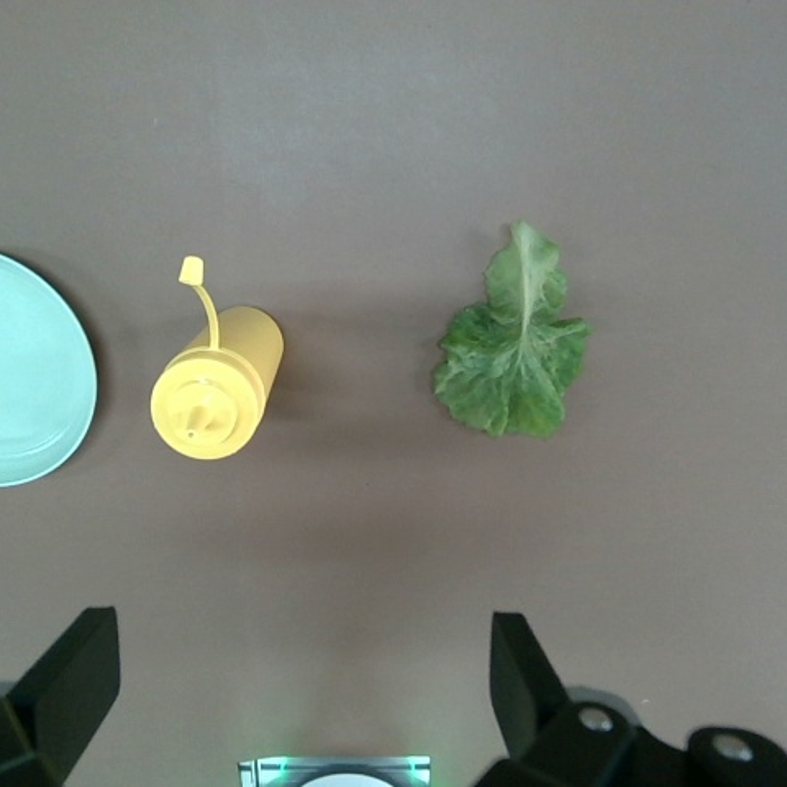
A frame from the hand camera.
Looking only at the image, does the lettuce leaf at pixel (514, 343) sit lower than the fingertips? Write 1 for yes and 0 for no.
0.
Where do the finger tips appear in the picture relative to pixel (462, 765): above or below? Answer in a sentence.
In the picture, the finger tips are above pixel (462, 765).
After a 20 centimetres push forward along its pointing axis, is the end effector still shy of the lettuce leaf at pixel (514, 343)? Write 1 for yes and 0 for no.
1
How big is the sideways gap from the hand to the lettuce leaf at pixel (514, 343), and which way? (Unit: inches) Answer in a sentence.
The off-center distance of the lettuce leaf at pixel (514, 343) from the gripper centerline is 5.5 inches to the right.
